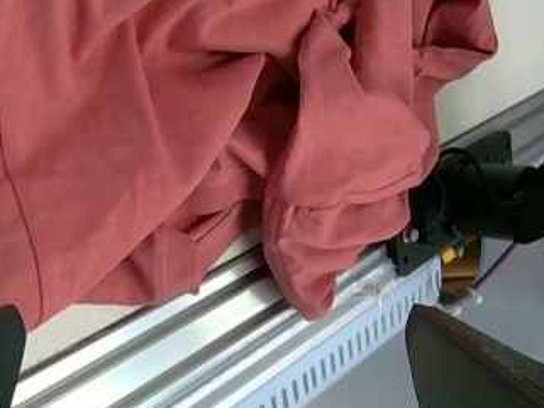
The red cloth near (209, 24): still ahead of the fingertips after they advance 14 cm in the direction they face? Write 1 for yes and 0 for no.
1
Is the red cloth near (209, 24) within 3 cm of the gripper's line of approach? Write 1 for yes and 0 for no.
0
